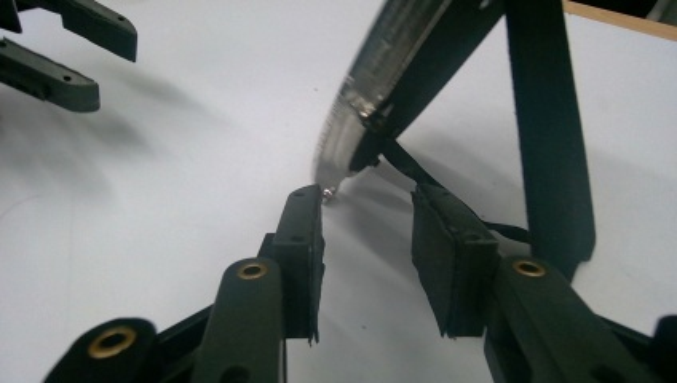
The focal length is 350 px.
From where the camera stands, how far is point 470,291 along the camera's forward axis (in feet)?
0.243

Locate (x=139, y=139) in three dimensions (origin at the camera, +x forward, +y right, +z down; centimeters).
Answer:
(21.9, -12.6, -3.3)

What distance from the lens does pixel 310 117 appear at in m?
0.234

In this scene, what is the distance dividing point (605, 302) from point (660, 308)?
0.83 inches

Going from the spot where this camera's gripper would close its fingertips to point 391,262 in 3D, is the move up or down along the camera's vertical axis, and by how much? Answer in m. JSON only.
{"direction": "down", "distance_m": 0.026}

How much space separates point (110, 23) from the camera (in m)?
0.210

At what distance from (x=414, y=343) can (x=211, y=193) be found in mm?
126

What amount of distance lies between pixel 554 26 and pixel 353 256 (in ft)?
0.376

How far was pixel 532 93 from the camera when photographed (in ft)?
0.360

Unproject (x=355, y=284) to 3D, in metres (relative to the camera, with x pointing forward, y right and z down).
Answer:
(0.152, 0.008, 0.041)

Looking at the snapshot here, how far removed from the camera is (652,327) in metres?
0.139

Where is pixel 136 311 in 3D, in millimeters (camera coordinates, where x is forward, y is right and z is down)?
(144, -84, 51)

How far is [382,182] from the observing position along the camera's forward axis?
19.3cm

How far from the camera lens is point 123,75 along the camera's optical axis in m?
0.269

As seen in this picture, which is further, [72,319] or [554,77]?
[72,319]

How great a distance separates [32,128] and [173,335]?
0.247 meters

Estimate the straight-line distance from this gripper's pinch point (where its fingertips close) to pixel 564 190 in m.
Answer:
0.071

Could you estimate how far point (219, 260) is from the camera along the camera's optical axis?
161mm

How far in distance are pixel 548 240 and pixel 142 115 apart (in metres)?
0.247

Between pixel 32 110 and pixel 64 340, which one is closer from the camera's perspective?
pixel 64 340

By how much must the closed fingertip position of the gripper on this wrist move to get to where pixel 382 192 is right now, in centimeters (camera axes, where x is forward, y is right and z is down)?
(7.6, 1.5, -0.6)

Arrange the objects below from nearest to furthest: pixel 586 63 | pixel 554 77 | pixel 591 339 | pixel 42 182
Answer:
pixel 591 339, pixel 554 77, pixel 42 182, pixel 586 63

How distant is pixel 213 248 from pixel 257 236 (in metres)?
0.021

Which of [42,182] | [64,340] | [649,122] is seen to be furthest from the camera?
[649,122]

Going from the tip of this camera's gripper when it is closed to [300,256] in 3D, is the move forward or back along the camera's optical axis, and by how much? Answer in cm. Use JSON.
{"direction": "back", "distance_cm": 4.0}

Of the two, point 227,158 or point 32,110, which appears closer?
point 227,158

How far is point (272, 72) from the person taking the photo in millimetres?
272
